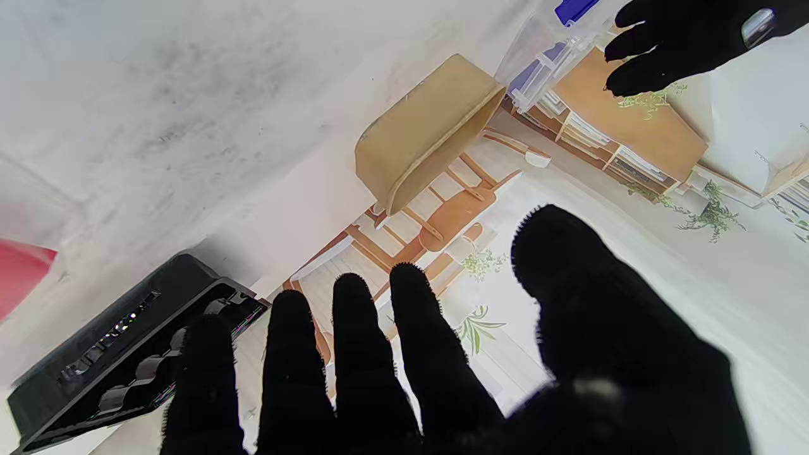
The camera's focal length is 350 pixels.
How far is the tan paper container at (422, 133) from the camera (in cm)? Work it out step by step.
Physical size ~ 15.7 cm
Edge pixels: (365, 185), (488, 74)
Size in pixels = sqrt((488 - 365)**2 + (185 - 74)**2) = 166 px
Depth = focal length * physical size / size in pixels = 350 * 15.7 / 166 = 33.1 cm
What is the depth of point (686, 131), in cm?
76.0
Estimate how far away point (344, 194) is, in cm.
38.8
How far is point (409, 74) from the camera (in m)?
0.292
